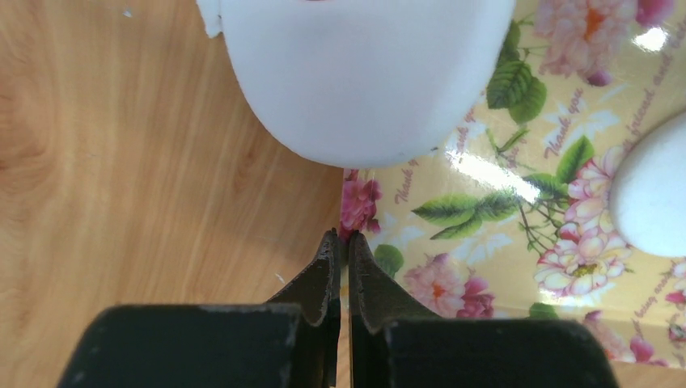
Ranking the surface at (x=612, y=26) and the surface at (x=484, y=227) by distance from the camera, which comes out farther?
The surface at (x=484, y=227).

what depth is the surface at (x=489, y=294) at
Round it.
16 cm.

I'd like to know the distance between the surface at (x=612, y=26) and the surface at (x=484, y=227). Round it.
8 cm.

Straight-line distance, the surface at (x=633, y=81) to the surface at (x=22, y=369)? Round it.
35 cm.

